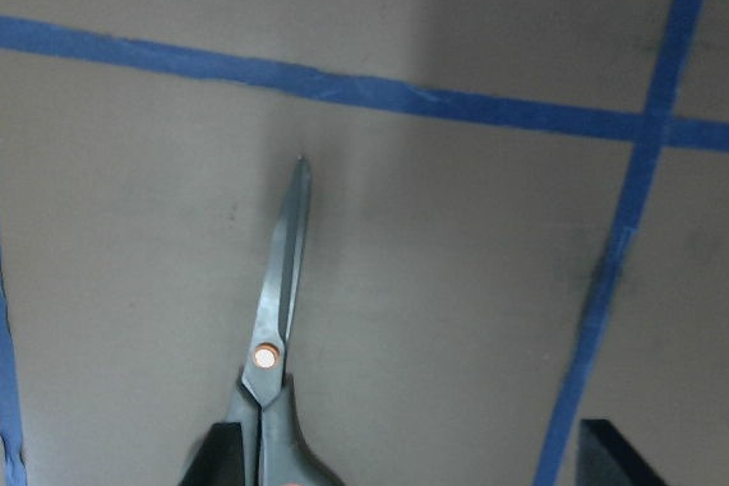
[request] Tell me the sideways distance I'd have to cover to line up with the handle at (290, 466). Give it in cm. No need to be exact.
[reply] Left by 5 centimetres.
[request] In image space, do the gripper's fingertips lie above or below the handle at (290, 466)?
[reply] Above.
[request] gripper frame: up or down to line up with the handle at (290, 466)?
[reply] Down.
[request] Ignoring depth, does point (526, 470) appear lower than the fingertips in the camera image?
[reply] Yes.
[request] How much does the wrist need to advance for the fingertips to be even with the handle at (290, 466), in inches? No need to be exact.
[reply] About 4 inches.
